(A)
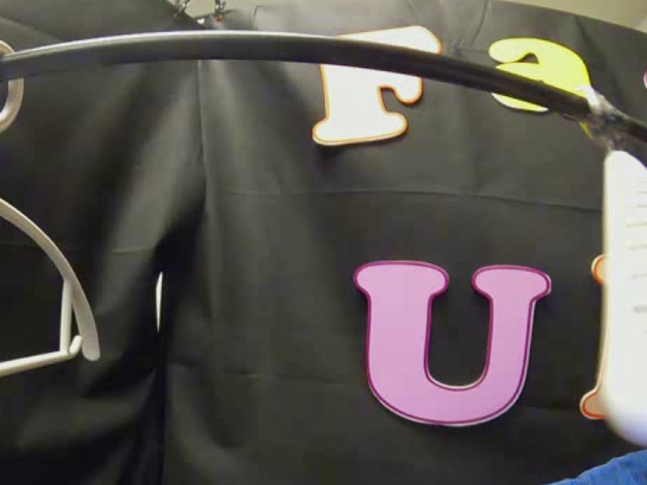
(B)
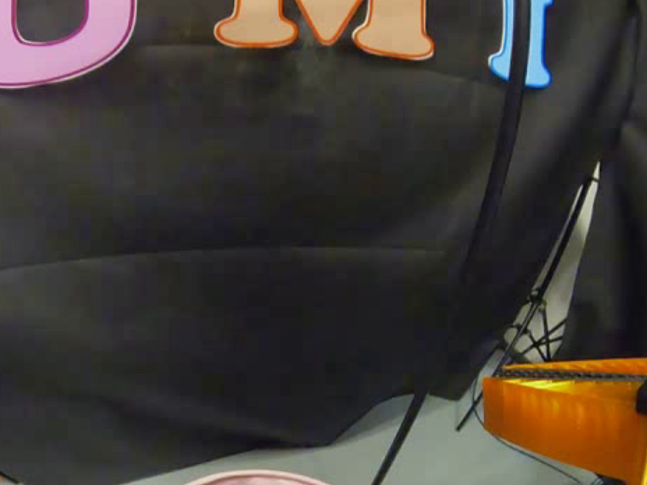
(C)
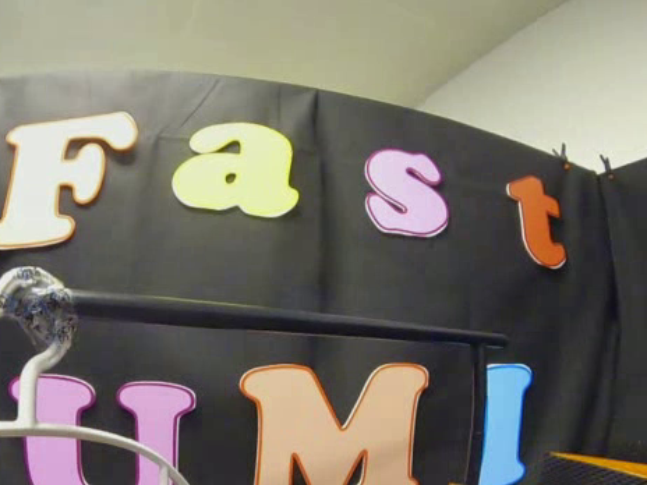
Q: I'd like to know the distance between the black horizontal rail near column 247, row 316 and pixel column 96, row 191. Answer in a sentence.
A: A straight line from the black horizontal rail near column 247, row 316 to pixel column 96, row 191 would be 575mm long.
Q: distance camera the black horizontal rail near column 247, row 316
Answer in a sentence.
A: The camera is separated from the black horizontal rail near column 247, row 316 by 256mm.
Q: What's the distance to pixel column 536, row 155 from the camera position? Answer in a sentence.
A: Pixel column 536, row 155 sits 1111mm from the camera.
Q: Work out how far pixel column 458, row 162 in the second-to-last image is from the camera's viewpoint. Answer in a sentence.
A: From the lens, pixel column 458, row 162 in the second-to-last image is about 684mm away.
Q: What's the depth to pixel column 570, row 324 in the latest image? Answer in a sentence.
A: Pixel column 570, row 324 in the latest image has a depth from the camera of 881mm.
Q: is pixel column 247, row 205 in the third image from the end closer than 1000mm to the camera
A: yes
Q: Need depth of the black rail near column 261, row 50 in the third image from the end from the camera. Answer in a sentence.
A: The camera sees the black rail near column 261, row 50 in the third image from the end at a depth of 183mm.
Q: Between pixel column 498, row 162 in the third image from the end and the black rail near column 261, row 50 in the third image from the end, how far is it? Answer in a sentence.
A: The real-world distance between the black rail near column 261, row 50 in the third image from the end and pixel column 498, row 162 in the third image from the end is approximately 617mm.
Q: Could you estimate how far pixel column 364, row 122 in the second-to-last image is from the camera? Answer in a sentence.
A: The depth at pixel column 364, row 122 in the second-to-last image is 594mm.
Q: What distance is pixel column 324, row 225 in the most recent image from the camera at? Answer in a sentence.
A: Pixel column 324, row 225 in the most recent image appears at a camera distance of 785mm.
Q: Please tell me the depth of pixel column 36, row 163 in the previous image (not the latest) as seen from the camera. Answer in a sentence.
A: Relative to the camera, pixel column 36, row 163 in the previous image (not the latest) sits at a depth of 452mm.
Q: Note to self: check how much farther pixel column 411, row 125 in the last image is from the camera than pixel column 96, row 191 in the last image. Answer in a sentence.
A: Depth-wise, pixel column 411, row 125 in the last image exceeds pixel column 96, row 191 in the last image by 280mm.
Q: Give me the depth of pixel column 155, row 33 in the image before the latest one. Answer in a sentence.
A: From where the picture was taken, pixel column 155, row 33 in the image before the latest one is about 434mm away.
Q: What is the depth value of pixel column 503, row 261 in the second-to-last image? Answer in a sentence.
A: The depth at pixel column 503, row 261 in the second-to-last image is 787mm.
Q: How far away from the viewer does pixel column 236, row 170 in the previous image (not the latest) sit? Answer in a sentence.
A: Seen from the camera, pixel column 236, row 170 in the previous image (not the latest) lies at a depth of 570mm.
